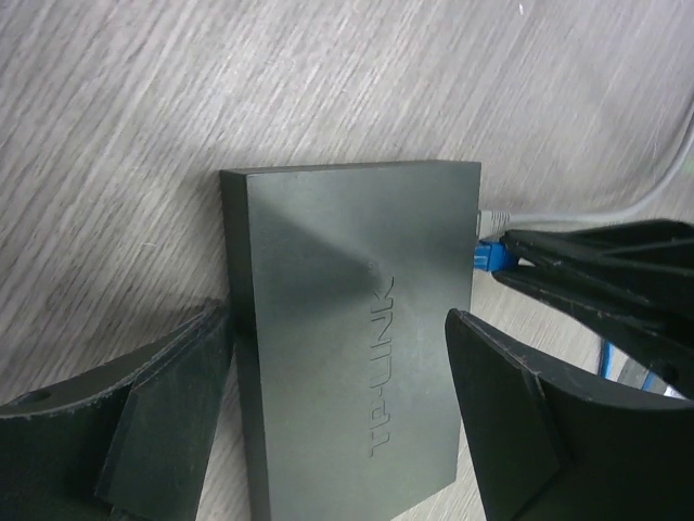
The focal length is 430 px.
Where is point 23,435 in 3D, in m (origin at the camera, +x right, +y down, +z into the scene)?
(-0.040, 0.021, 0.052)

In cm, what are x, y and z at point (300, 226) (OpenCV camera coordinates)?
(-1.4, -1.1, 13.0)

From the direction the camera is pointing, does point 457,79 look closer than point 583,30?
Yes

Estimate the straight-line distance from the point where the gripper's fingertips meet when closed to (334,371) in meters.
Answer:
0.020

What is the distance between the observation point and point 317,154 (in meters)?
0.157

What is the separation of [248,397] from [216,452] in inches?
1.31

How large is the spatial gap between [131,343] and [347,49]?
0.126 metres

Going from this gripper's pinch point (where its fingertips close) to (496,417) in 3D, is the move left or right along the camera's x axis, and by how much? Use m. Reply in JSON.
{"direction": "right", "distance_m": 0.038}

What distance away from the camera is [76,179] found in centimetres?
11.9

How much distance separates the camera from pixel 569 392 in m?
0.073

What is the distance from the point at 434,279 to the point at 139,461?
0.120 meters

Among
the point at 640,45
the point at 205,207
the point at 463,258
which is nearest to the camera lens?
the point at 205,207

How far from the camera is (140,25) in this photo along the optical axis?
0.387 feet

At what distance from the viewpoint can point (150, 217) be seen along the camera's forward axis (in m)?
0.131

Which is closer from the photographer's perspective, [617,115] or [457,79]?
[457,79]

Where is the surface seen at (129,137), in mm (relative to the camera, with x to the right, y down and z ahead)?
(-64, -37, 123)

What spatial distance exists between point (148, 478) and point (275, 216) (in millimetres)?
72

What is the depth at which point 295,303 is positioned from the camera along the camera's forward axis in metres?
0.135

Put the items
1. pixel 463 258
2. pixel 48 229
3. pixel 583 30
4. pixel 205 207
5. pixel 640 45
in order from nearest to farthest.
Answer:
pixel 48 229
pixel 205 207
pixel 463 258
pixel 583 30
pixel 640 45

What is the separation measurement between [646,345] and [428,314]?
0.276 ft

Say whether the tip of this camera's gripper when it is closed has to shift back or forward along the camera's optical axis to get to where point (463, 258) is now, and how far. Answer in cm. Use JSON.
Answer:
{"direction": "forward", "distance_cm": 2.7}

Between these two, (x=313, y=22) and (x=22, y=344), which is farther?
(x=313, y=22)

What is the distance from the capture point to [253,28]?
0.135 m

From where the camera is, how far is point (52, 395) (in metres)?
0.072

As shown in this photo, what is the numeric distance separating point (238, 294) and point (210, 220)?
0.026 meters

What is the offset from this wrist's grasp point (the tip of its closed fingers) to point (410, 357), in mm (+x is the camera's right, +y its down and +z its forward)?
(28, 20, 22)

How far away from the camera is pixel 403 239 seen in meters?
0.155
